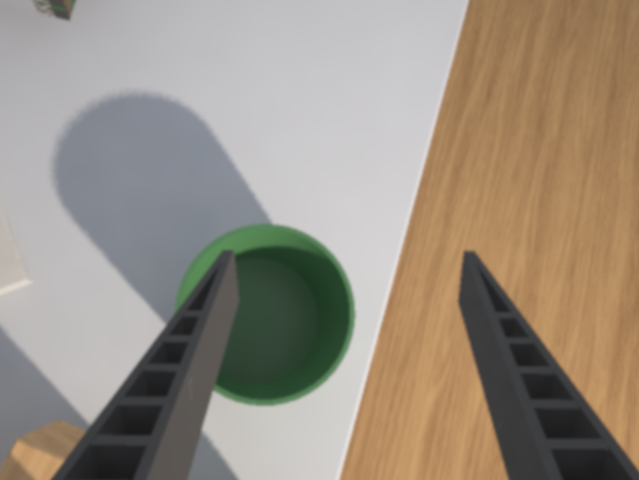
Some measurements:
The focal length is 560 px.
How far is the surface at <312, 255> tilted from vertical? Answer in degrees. 4°
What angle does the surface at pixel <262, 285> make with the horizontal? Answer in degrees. 0°
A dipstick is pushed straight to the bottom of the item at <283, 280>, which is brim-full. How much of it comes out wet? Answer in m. 0.052 metres
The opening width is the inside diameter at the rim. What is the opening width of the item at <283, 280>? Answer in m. 0.074 metres
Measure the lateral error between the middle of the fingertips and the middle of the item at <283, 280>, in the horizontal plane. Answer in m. 0.010 metres
